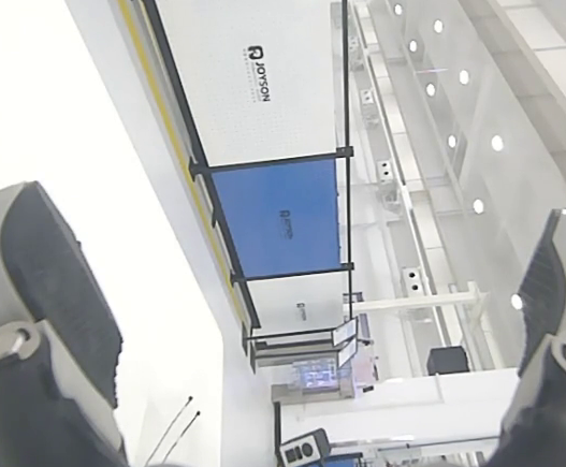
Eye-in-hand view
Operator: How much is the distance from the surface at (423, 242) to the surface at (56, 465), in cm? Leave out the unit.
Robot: 616.5
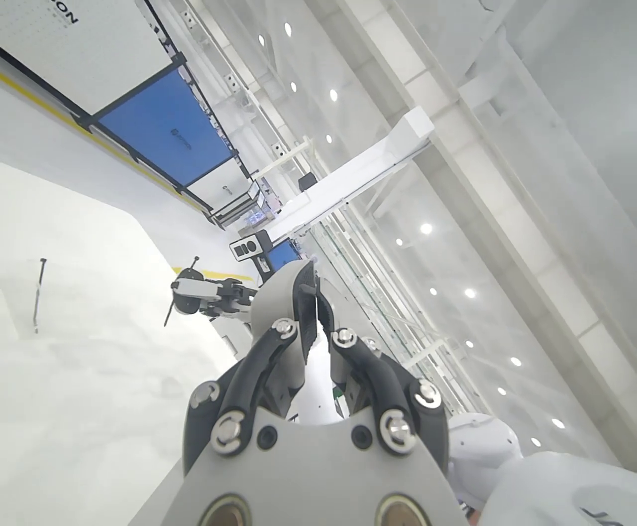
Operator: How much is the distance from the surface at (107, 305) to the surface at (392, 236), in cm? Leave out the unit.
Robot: 508.8
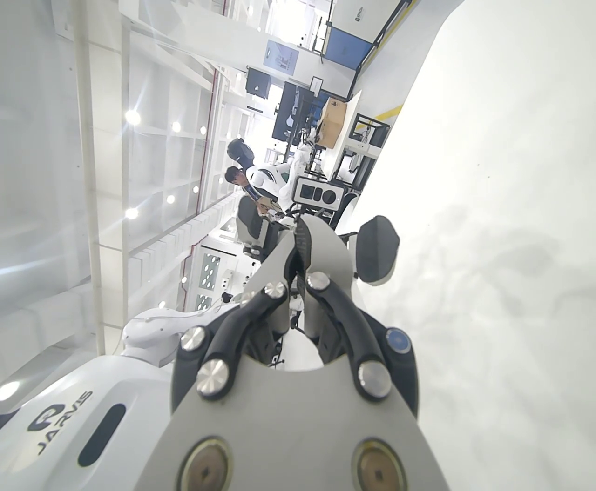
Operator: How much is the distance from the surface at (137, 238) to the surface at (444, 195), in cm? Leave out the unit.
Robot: 495.1
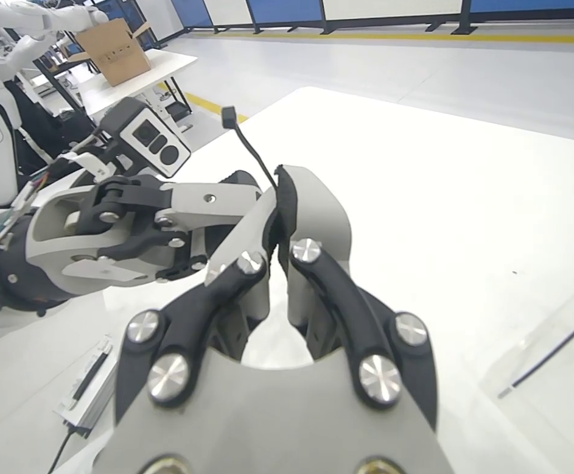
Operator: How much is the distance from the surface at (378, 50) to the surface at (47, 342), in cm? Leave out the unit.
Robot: 274.6
